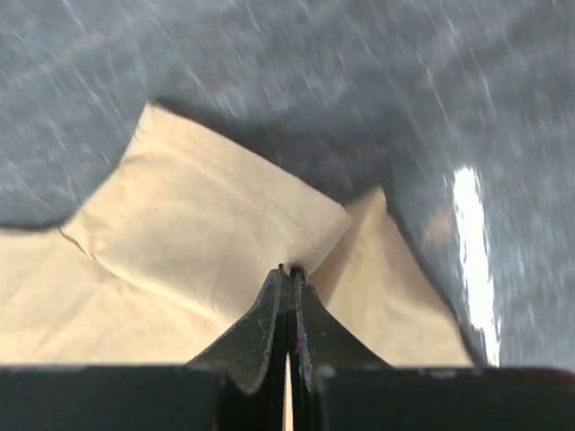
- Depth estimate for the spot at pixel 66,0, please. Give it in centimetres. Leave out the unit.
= 25.8
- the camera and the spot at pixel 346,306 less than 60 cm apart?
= yes
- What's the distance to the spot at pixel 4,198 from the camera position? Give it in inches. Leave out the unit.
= 12.0
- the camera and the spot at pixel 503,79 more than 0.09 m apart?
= yes
